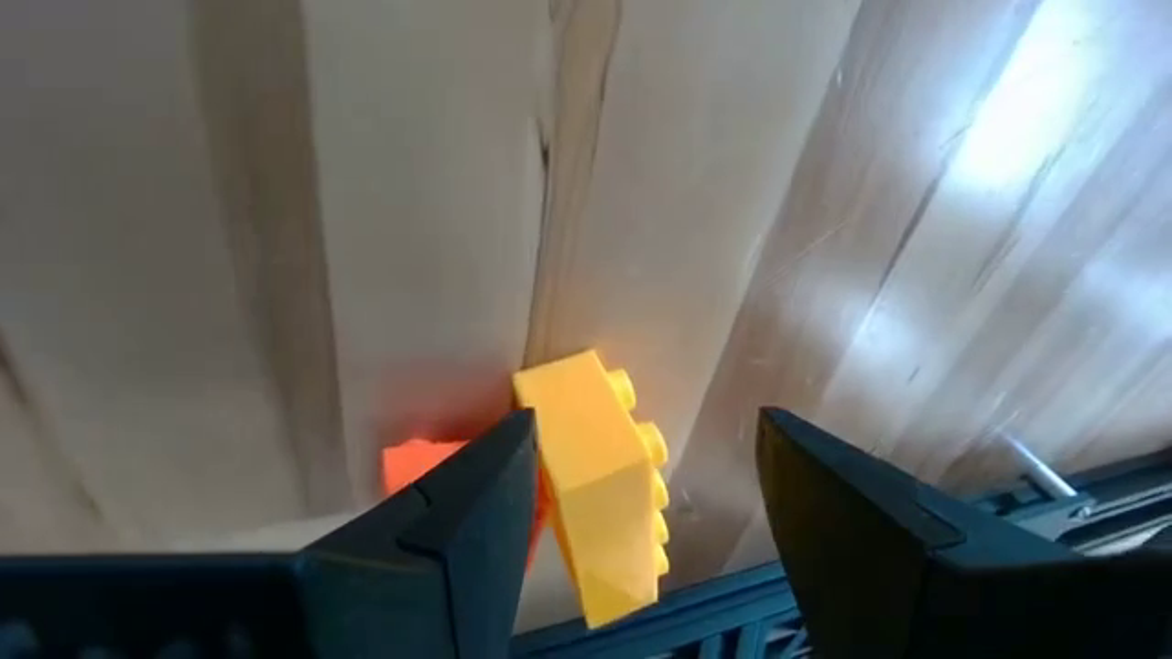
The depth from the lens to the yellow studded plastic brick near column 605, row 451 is 4 inches.
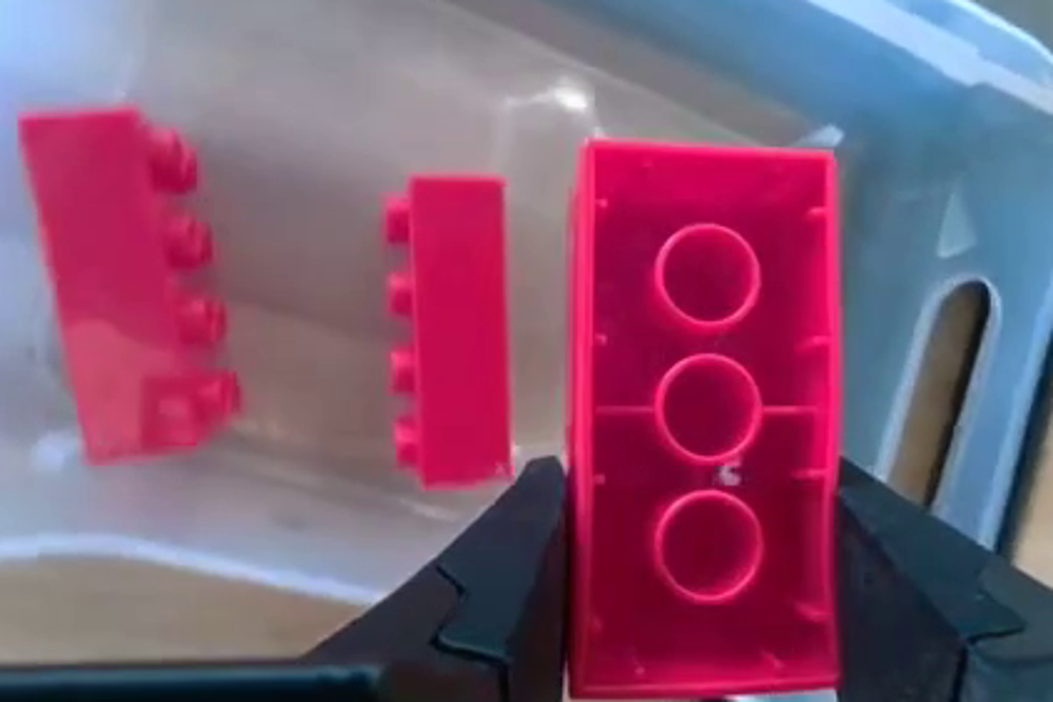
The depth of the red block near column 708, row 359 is 3 inches.
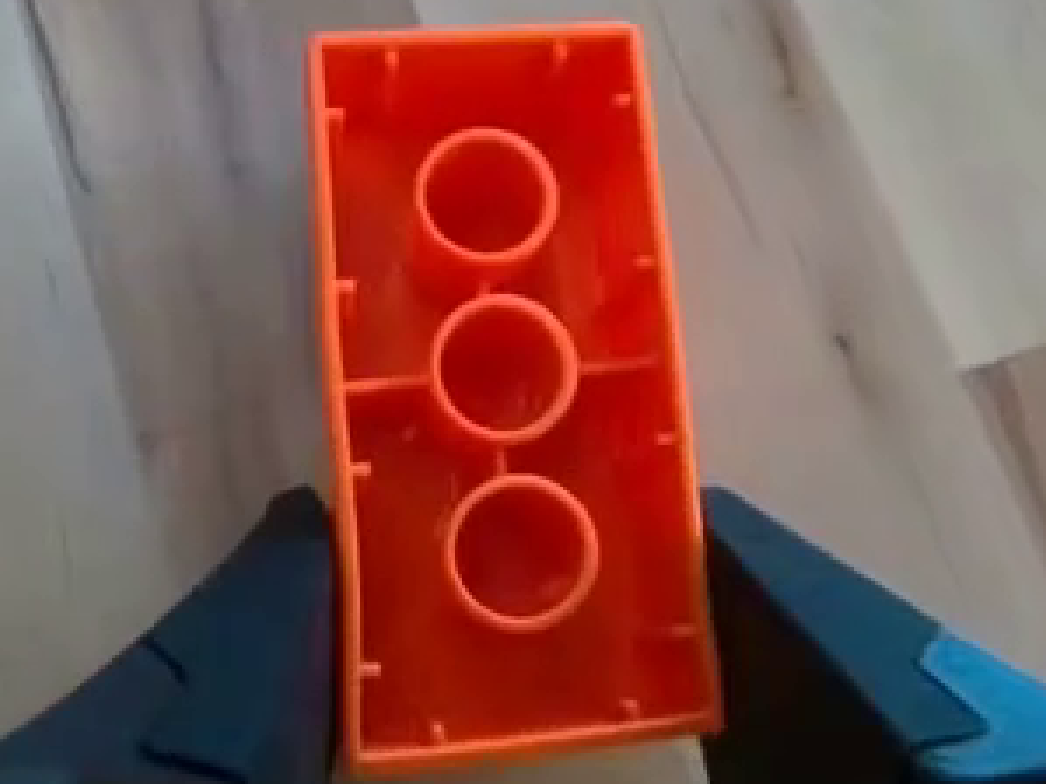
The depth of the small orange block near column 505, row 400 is 4 inches.
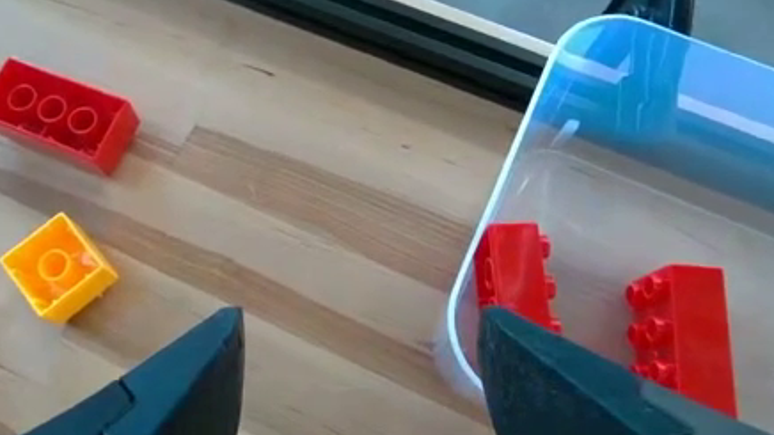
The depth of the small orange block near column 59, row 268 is 9 inches.
